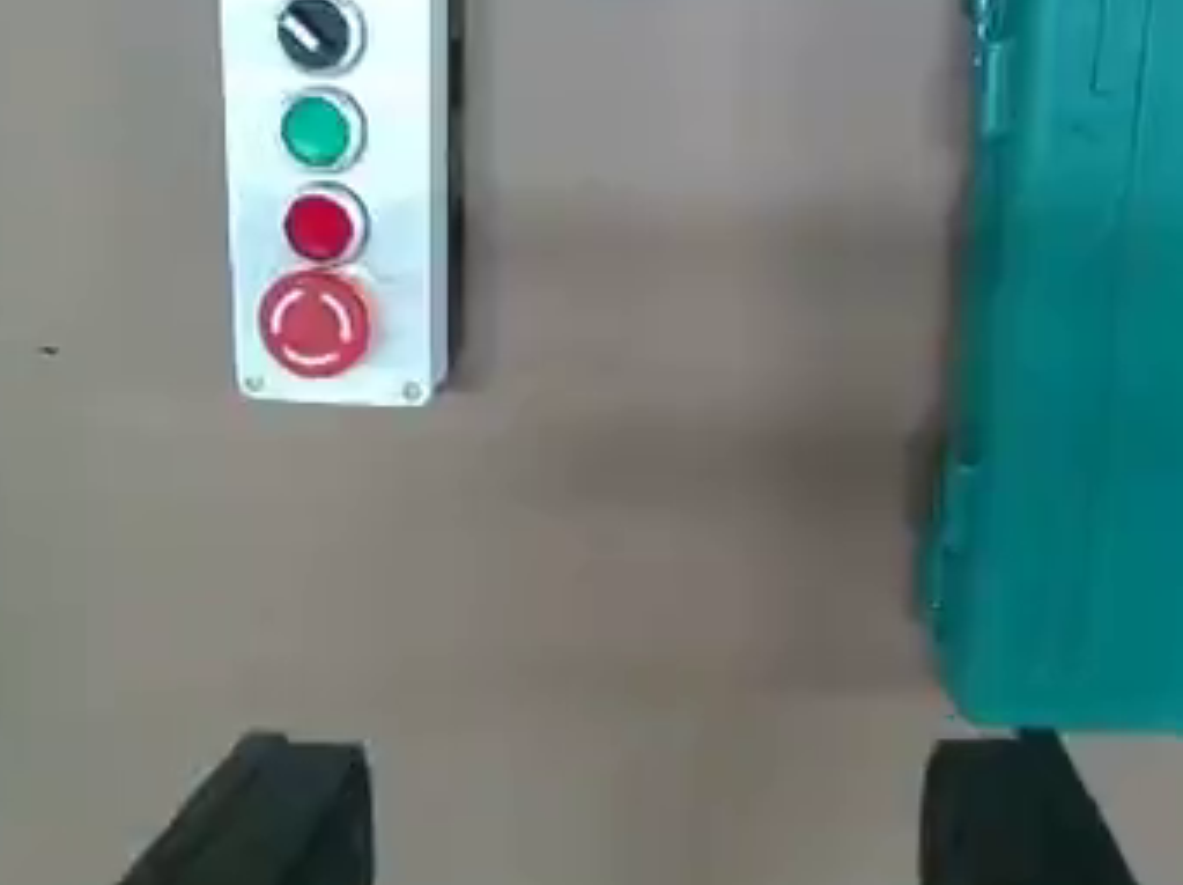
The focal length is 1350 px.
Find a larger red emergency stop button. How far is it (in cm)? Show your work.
Position in the image: (310, 317)
Edge pixels: (258, 324), (369, 324)
Apparent span = 369 − 258 = 111 px
True span ≈ 3.8 cm
Distance from the camera = focal length × true span / apparent span = 1350 × 3.8 / 111 = 46.2 cm
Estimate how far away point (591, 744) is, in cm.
60.6
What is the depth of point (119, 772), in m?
0.607
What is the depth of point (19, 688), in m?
0.596
